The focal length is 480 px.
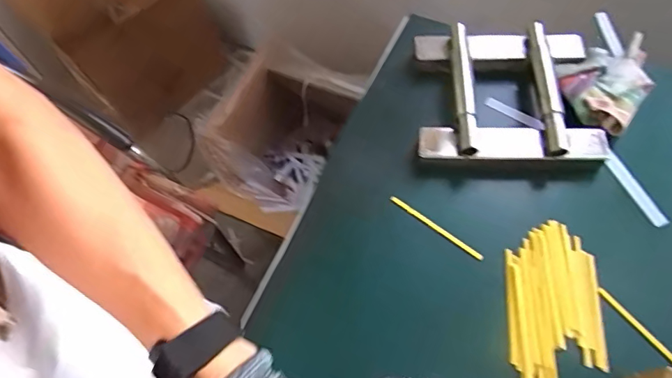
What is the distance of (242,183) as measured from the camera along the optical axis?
1012 mm

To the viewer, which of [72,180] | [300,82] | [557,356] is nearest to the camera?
[72,180]

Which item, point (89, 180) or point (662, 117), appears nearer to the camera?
point (89, 180)

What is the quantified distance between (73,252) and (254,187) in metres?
0.744

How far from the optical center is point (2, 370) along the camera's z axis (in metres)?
0.296

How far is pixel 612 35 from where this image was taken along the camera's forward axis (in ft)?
2.004

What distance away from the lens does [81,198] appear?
0.939ft

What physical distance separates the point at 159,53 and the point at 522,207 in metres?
1.005

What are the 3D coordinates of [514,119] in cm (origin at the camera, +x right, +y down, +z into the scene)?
(20.9, -8.1, 55.5)

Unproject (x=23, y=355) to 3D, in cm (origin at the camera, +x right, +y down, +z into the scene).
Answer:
(-20.4, 10.8, 31.0)

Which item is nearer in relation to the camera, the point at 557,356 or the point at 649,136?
the point at 557,356

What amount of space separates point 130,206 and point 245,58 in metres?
1.344

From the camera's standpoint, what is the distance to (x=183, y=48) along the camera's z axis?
1.194 meters

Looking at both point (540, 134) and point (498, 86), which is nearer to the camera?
point (540, 134)

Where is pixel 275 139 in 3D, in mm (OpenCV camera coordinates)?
(-151, -123, 1193)

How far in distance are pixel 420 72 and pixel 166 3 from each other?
2.838 feet

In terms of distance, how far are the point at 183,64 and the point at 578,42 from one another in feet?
3.053

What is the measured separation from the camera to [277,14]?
1.425m

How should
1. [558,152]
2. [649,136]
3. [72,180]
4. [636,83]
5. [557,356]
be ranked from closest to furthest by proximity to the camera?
[72,180] < [557,356] < [558,152] < [636,83] < [649,136]

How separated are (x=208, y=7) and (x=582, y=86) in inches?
47.43

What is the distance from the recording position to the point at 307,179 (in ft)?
3.631

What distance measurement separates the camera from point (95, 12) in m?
1.336

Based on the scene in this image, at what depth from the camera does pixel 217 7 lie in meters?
1.444
